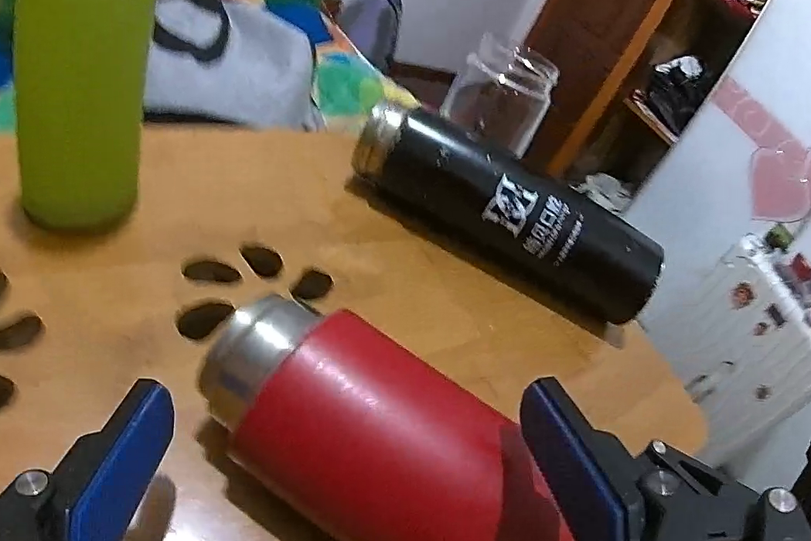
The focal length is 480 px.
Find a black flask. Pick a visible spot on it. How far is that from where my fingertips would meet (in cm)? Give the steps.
Where the fingertips would meet: at (348, 379), depth ≈ 13.1 cm
Black flask: at (574, 248), depth ≈ 26.0 cm
Forward = object depth - fingertip depth = 26.0 - 13.1 = 12.9 cm
Right of the fingertips ≈ 13.3 cm
Down from the fingertips ≈ -3.8 cm
Straight-line distance = √(forward² + right² + down²) = √(12.9² + 13.3² + (-3.8)²) = 18.9 cm
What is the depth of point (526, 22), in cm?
223.8
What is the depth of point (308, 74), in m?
0.50
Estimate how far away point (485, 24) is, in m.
2.20
